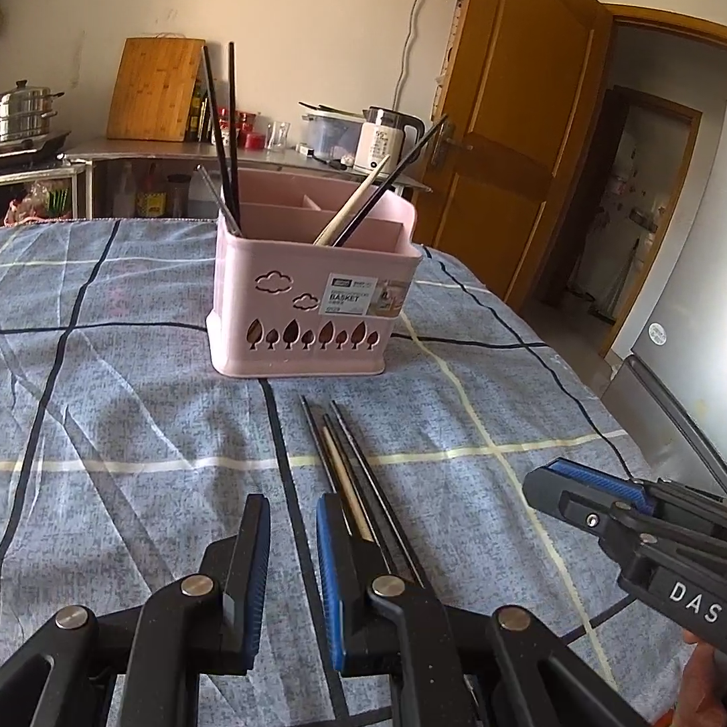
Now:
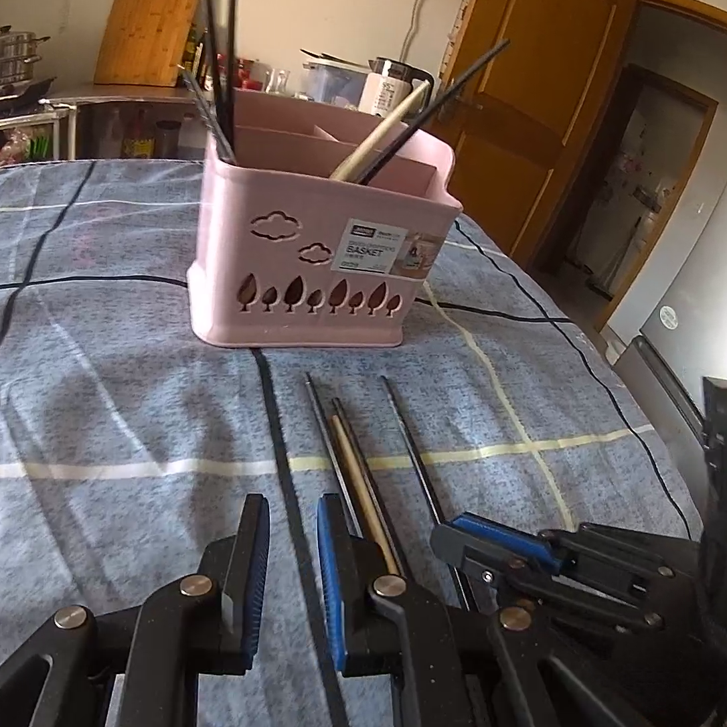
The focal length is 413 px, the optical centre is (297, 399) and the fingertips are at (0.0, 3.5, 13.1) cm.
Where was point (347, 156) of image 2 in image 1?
[328, 222]
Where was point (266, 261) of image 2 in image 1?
[267, 309]
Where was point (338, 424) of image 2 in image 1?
[327, 434]
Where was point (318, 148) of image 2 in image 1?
[305, 217]
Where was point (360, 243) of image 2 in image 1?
[340, 292]
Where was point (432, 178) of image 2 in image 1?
[400, 233]
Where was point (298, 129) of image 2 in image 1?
[290, 202]
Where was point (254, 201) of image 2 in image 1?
[255, 265]
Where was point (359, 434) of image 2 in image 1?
[344, 441]
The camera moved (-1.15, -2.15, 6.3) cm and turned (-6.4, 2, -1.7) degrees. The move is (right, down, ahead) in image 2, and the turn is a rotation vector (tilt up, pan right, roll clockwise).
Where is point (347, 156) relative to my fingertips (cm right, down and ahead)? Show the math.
Match in image 1: (328, 222)
Lens distortion: too large to triangulate
Depth by eye ≈ 21.6 cm
Right of the camera ≈ 3.0 cm
Down from the camera ≈ -14.7 cm
Offset = (right, down, depth) - fingertips = (3.0, -14.7, 21.6) - (0.0, 3.5, 13.1) = (3.0, -18.2, 8.5) cm
Would the fingertips close on that exact spot? no
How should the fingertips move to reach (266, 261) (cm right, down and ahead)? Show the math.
Match in image 1: (267, 309)
Lens distortion: too large to triangulate
Depth by eye ≈ 21.4 cm
Right of the camera ≈ -1.7 cm
Down from the camera ≈ -7.5 cm
Offset = (right, down, depth) - fingertips = (-1.7, -7.5, 21.4) - (0.0, 3.5, 13.1) = (-1.7, -11.0, 8.3) cm
Would the fingertips close on that exact spot? no
